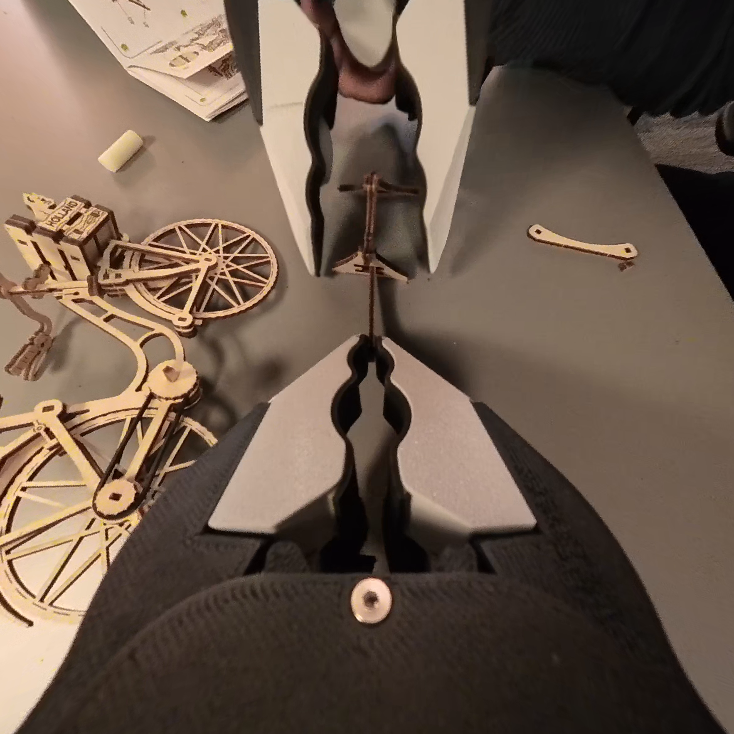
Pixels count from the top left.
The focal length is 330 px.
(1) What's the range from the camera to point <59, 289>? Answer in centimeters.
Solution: 14.9 cm, roughly.
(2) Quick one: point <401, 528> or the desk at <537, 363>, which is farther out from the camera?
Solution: That's the desk at <537, 363>.
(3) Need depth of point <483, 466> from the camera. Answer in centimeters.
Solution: Somewhere near 7.6 cm.
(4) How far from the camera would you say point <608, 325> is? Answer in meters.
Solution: Approximately 0.166 m.
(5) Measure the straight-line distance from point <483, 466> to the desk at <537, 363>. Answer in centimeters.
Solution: Around 10.5 cm.
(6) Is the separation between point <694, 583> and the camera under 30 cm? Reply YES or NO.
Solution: YES
